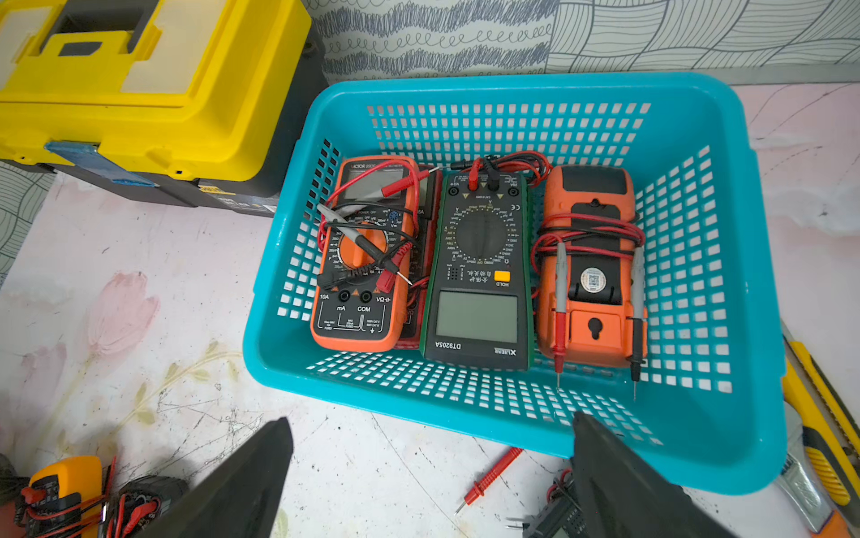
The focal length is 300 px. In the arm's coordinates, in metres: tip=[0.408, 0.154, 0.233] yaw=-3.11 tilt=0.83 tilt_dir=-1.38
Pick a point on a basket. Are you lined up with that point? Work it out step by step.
Basket: pixel (511, 86)
Where the gripper would land, going straight down: (455, 409)
Error right in the picture ≈ 0.053 m
Error up in the picture ≈ 0.235 m
Picture right, in the arm's axes = (cos(yaw), sin(yaw)) = (cos(-3.11), sin(-3.11)) = (-1.000, -0.032)
Picture up, in the arm's axes = (-sin(yaw), cos(yaw)) = (0.032, -1.000)
Move = error right × picture right + error up × picture up = 0.053 × (-1.000, -0.032) + 0.235 × (0.032, -1.000) = (-0.045, -0.237) m
New position = tip + move = (0.408, 0.154) + (-0.045, -0.237) = (0.363, -0.083) m
Length of the move = √((-0.045)² + (-0.237)²) = 0.241 m
Lined up (within 0.02 m)? 0.241 ≥ 0.02, so no
